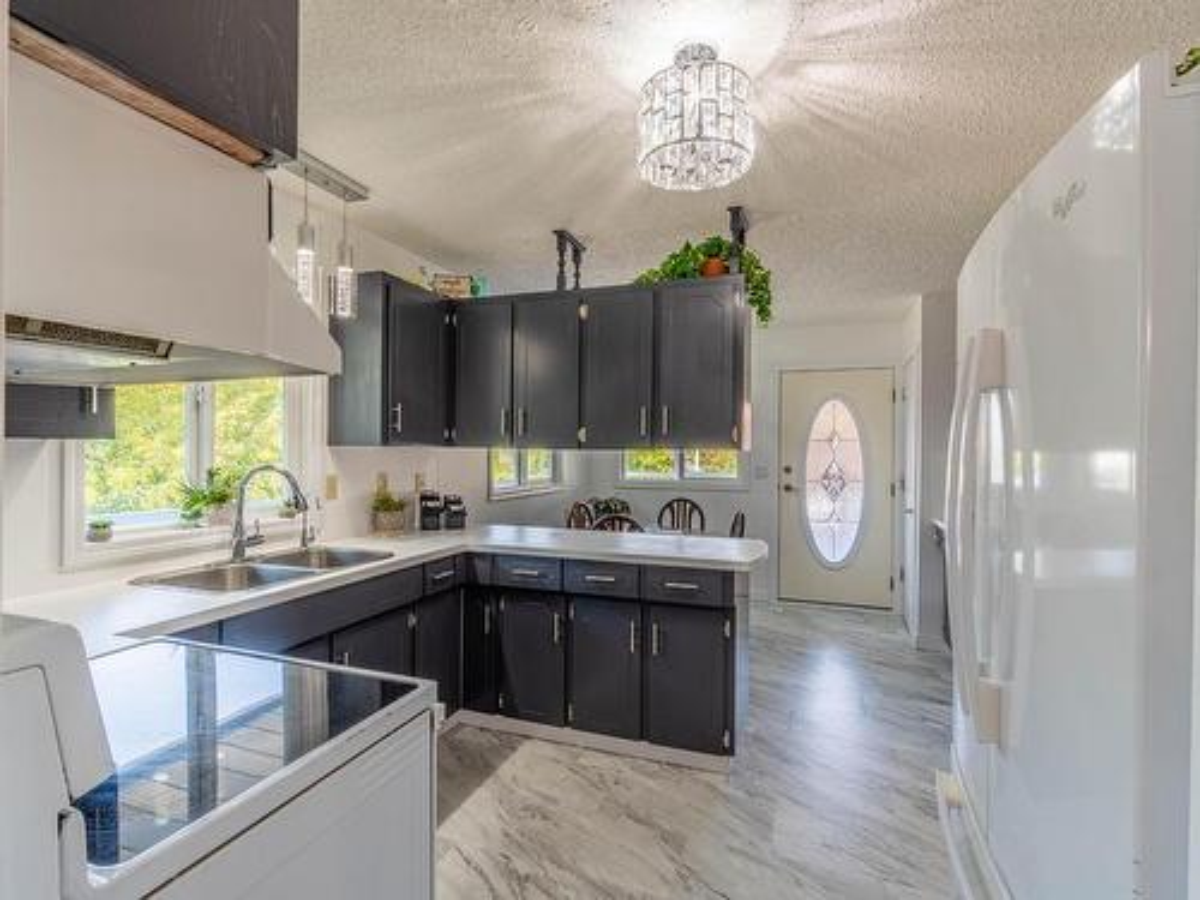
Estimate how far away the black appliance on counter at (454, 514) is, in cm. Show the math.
Edges: (454, 494), (454, 529)
Physical size ≈ 20.0 cm
Size in the image = 529 - 494 = 35 px
Focal length ≈ 670 px
Distance = focal length * physical size / size in the image = 670 * 20.0 / 35 = 382.9 cm
